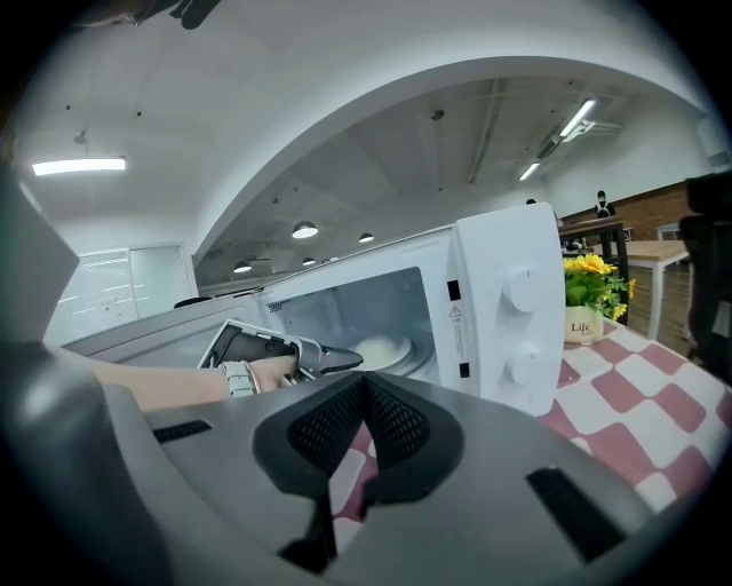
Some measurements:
<question>Please determine how far apart the spot at (x=420, y=269) and the spot at (x=248, y=335) are. (in cm)</question>
<answer>about 19.7 cm</answer>
<question>Give me the depth of the spot at (x=429, y=280). (in cm)</question>
<answer>about 18.5 cm</answer>
<question>The spot at (x=339, y=367) closer than 40 cm to the lens? Write 1 for yes and 0 for no.</question>
<answer>1</answer>
<question>Estimate the distance between the camera and the spot at (x=523, y=340). (in cm)</question>
<answer>about 12.9 cm</answer>
<question>Could you tell me how far apart the spot at (x=225, y=196) and the spot at (x=339, y=367) really are? (in cm)</question>
<answer>about 246.8 cm</answer>
<question>Say the depth of the spot at (x=420, y=269). (in cm)</question>
<answer>about 18.6 cm</answer>
